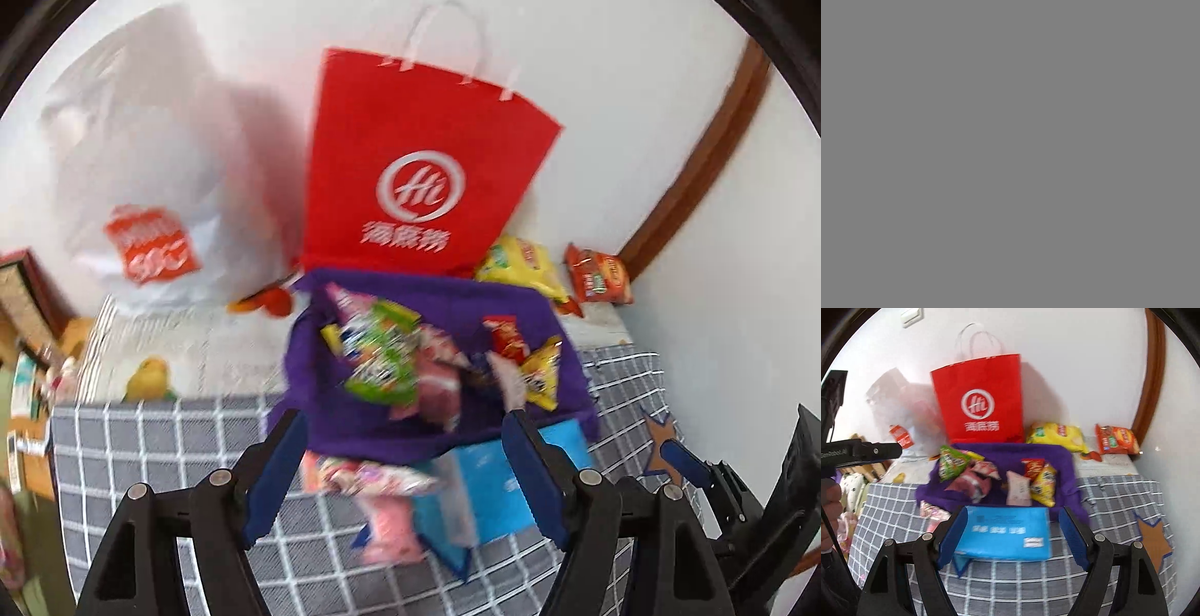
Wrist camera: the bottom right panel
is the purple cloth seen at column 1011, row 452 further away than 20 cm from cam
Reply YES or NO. YES.
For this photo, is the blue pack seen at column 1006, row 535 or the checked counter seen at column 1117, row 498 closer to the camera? The blue pack is closer.
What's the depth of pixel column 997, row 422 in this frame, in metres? 0.37 m or so.
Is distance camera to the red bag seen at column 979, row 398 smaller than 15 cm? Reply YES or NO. NO.
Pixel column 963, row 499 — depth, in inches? Estimated at 11 in.
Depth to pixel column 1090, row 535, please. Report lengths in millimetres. Looks like 72 mm.
